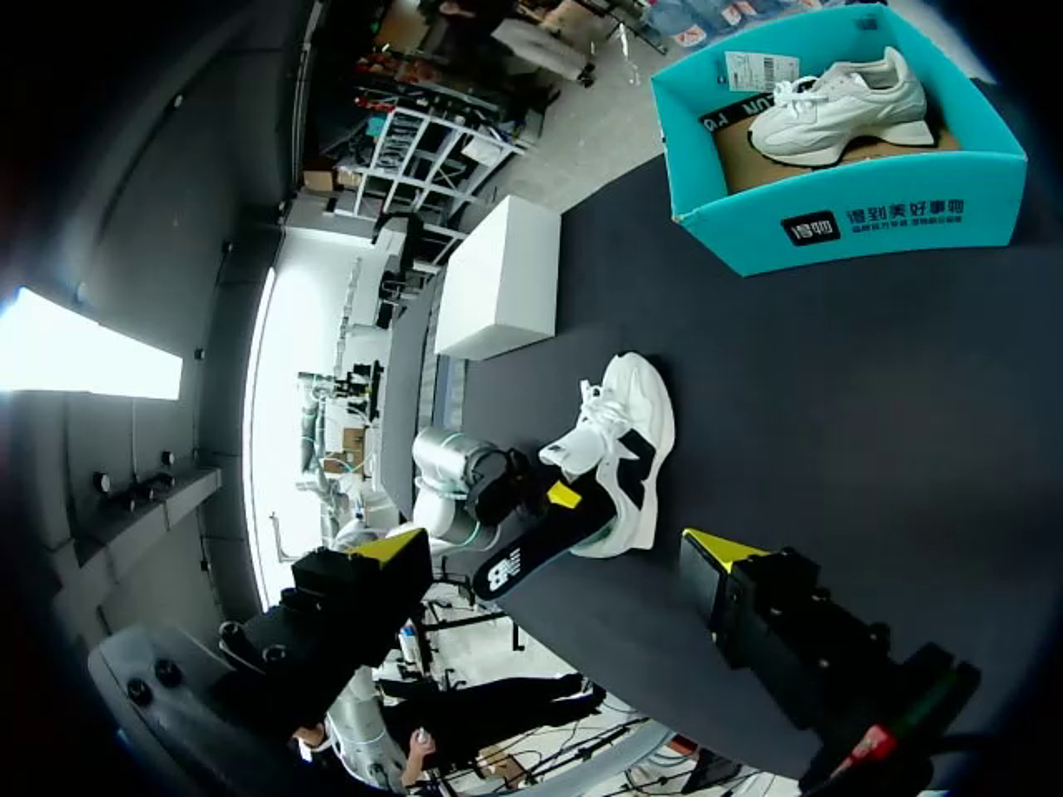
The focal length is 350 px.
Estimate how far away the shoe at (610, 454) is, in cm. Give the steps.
Actual size ≈ 14.7 cm
Edge pixels: (554, 443), (660, 465)
Size in the image = √((660 - 554)² + (465 - 443)²) = 108 px
Depth = focal length · actual size / size in the image = 350 · 14.7 / 108 = 47.6 cm
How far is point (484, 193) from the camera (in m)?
3.476
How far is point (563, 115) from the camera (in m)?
2.273
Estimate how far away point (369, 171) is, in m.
2.839
